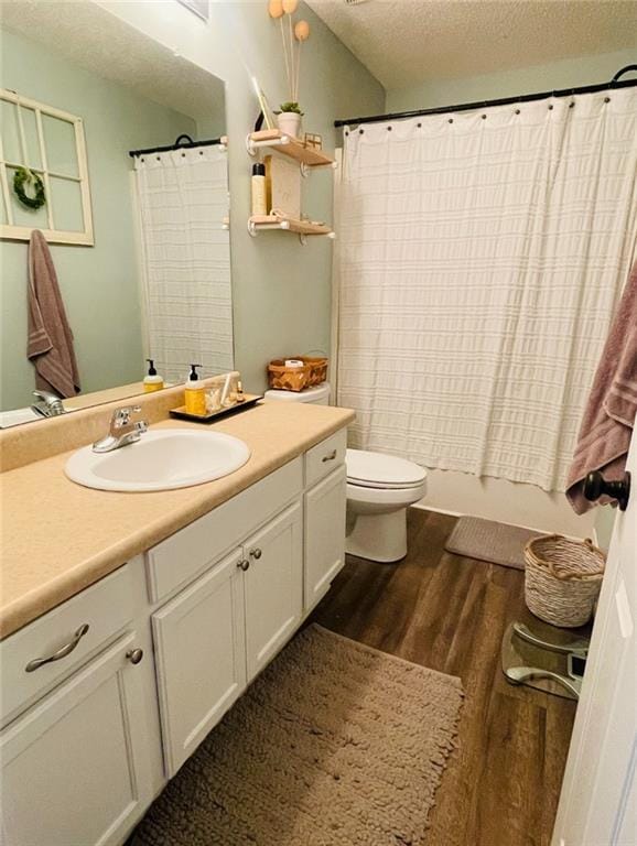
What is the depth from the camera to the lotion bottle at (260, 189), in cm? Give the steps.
Opposite edges: (258, 162), (259, 217)
Real span across the view ≈ 22.3 cm
Apparent span = √((259 − 258)² + (217 − 162)²) = 55 px
Focal length ≈ 480 px
Depth = focal length × real span / apparent span = 480 × 22.3 / 55 = 194.6 cm
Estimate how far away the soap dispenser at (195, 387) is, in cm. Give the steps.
Opposite edges: (195, 364), (195, 416)
Real span across the view ≈ 18.1 cm
Apparent span = 416 − 364 = 52 px
Depth = focal length × real span / apparent span = 480 × 18.1 / 52 = 167.1 cm
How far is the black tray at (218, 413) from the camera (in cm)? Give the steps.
Opposite edges: (169, 415), (263, 399)
Real span across the view ≈ 33.5 cm
Apparent span = √((263 − 169)² + (415 − 399)²) = 95 px
Depth = focal length × real span / apparent span = 480 × 33.5 / 95 = 169.3 cm
